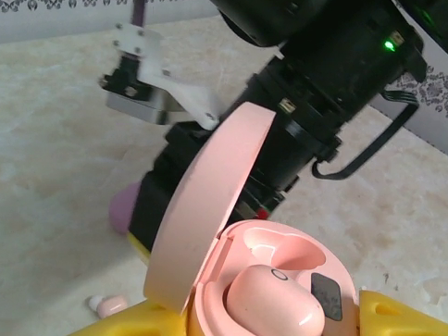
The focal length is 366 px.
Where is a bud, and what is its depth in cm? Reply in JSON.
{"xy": [269, 311], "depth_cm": 7.1}
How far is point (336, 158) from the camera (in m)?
0.560
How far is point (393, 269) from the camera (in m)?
0.431
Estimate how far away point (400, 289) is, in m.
0.411
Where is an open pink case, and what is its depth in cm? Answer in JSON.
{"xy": [213, 195], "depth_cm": 6.8}
